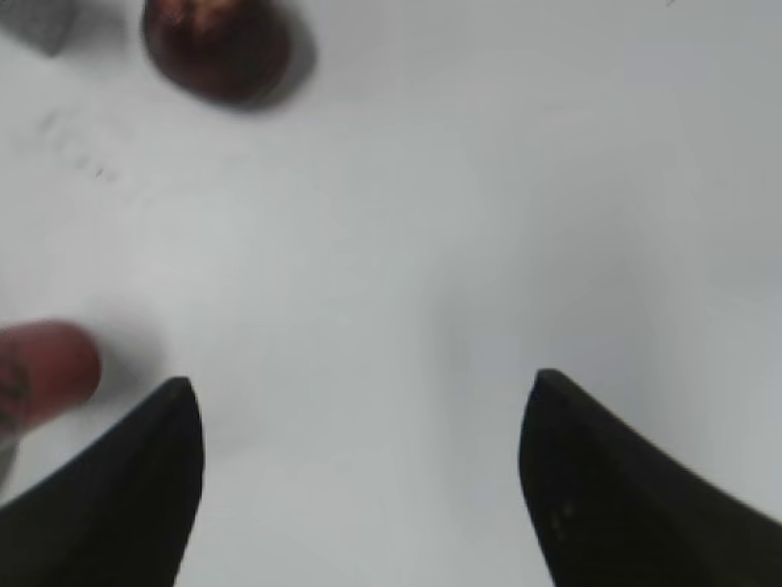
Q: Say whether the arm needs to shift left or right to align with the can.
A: left
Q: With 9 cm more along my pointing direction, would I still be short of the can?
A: Yes
